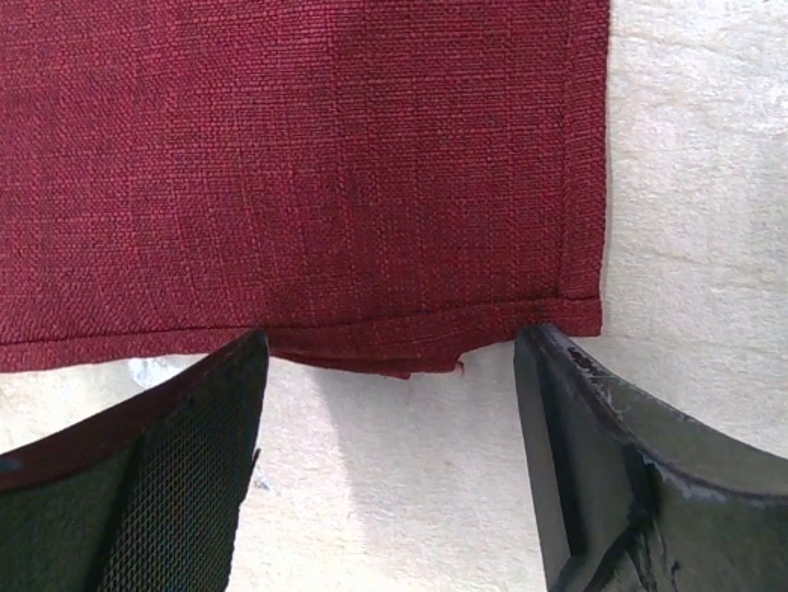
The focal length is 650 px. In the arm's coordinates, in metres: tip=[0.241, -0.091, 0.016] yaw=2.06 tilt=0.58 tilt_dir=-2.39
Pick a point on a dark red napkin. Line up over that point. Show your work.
Dark red napkin: at (197, 100)
Going straight down, the gripper lands at: (407, 333)
Offset right in the image: about -0.047 m
Offset up in the image: about 0.053 m
Image right, in the arm's axes = (cos(yaw), sin(yaw)) = (cos(2.06), sin(2.06)) = (-0.470, 0.883)
Image up, in the arm's axes = (-sin(yaw), cos(yaw)) = (-0.883, -0.470)
Move = offset right * image right + offset up * image up = -0.047 * (-0.470, 0.883) + 0.053 * (-0.883, -0.470) = (-0.025, -0.066) m
Goal = tip + move = (0.241, -0.091) + (-0.025, -0.066) = (0.216, -0.157) m
Distance to move = sqrt((-0.025)^2 + (-0.066)^2) = 0.071 m
Already lined up (within 0.02 m)? 0.071 >= 0.02, so no
